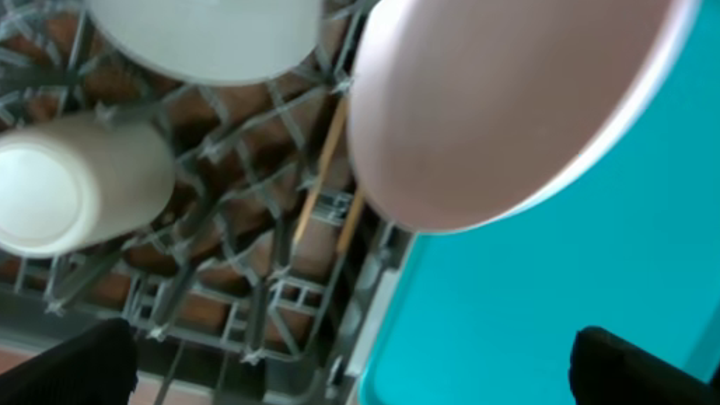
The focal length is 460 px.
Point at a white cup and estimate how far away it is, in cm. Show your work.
Location: (69, 184)
Endpoints: (54, 120), (86, 246)
Apparent span = √((86 − 54)² + (246 − 120)²) = 130 px
True span ≈ 5.9 cm
Depth = focal length × true span ÷ apparent span = 460 × 5.9 ÷ 130 = 20.9 cm
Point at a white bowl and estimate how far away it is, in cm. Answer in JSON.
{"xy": [527, 30], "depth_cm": 20.8}
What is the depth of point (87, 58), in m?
0.28
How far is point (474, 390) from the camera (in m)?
0.39
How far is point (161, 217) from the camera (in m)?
0.30
